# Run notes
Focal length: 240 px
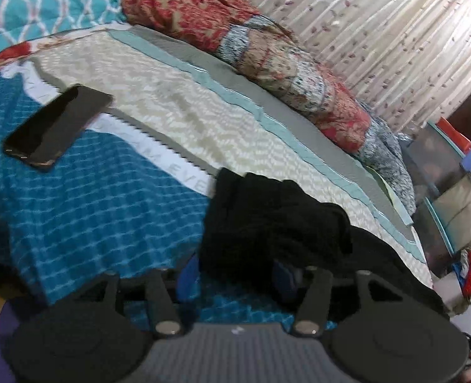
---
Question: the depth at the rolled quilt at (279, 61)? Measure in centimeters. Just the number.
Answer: 69.9

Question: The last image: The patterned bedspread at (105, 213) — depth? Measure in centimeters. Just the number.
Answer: 18.2

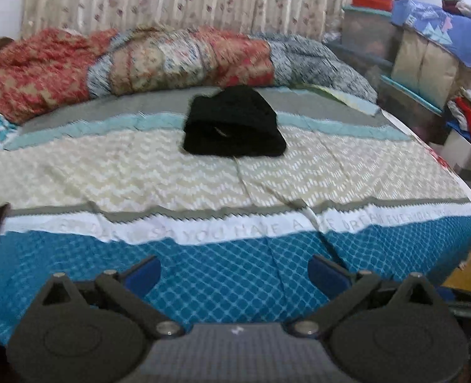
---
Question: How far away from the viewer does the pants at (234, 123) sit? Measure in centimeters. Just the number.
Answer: 43.8

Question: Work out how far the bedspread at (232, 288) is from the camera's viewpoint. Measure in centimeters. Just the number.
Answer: 24.2

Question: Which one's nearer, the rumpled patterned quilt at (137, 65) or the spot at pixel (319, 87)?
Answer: rumpled patterned quilt at (137, 65)

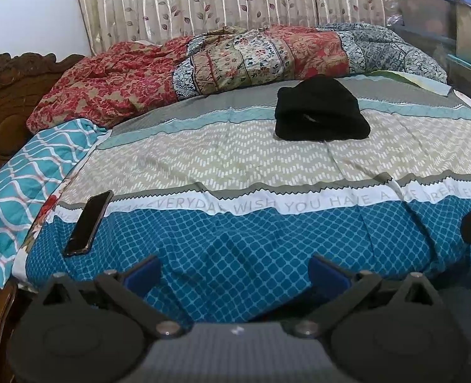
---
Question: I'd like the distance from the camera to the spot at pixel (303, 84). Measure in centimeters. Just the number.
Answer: 54.2

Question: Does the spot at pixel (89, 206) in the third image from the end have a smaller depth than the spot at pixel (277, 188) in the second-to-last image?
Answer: Yes.

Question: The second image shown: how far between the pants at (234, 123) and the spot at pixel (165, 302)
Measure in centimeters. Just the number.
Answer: 33.7

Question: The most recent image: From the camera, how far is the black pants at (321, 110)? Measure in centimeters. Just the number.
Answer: 44.6

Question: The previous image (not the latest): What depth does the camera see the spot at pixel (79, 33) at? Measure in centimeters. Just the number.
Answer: 87.9

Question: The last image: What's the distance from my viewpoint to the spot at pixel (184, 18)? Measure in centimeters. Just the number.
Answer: 115.5

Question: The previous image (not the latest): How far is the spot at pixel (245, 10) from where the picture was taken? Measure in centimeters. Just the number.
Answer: 115.7

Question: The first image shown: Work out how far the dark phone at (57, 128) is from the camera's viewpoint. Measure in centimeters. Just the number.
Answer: 20.2

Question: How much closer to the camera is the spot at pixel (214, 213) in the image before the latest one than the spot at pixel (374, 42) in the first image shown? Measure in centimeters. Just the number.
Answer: 74.8

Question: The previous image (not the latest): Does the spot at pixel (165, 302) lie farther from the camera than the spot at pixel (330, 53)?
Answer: No.

